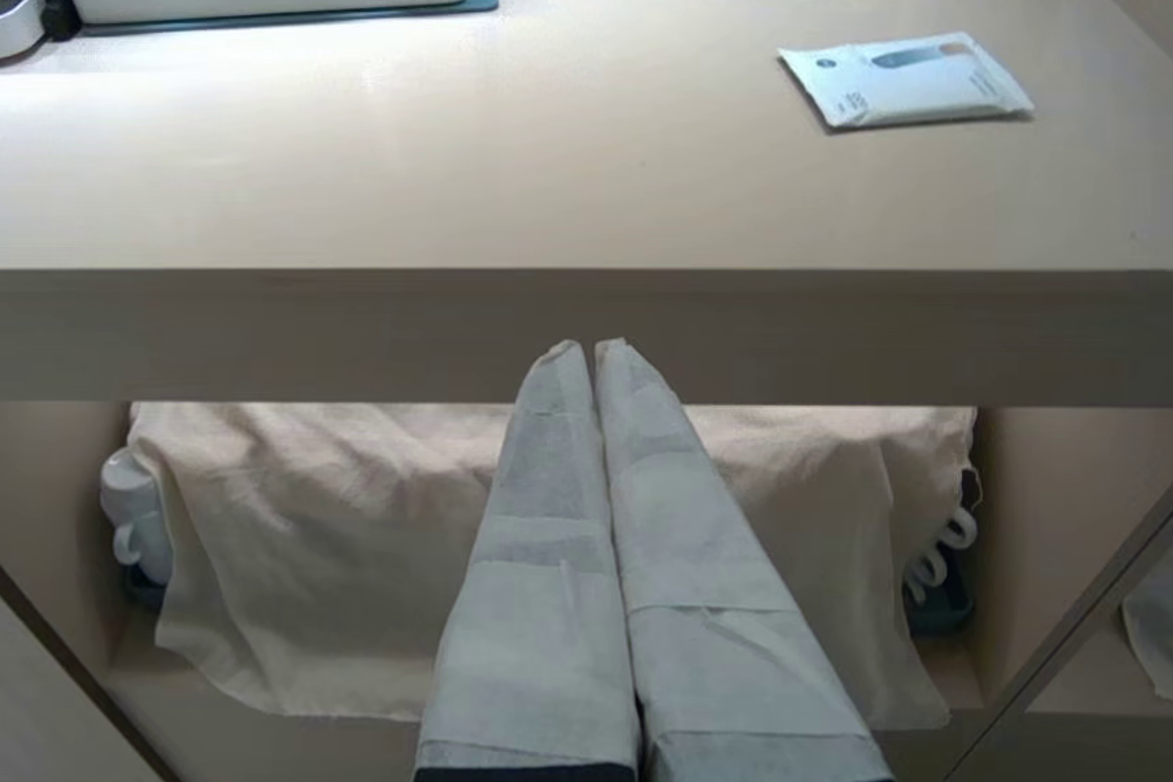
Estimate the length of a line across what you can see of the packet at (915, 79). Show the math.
True span ≈ 12.0 cm
Edge pixels: (806, 89), (1007, 72)
Span in pixels = √((1007 − 806)² + (89 − 72)²) = 202 px
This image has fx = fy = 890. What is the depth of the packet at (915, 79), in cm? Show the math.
Distance = focal length × true span ÷ span in pixels = 890 × 12.0 ÷ 202 = 52.9 cm
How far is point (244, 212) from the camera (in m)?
0.465
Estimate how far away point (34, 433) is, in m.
0.684
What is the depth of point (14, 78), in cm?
58.3
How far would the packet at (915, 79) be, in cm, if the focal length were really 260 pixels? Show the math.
Distance = focal length × true span ÷ span in pixels = 260 × 12.0 ÷ 202 = 15.4 cm
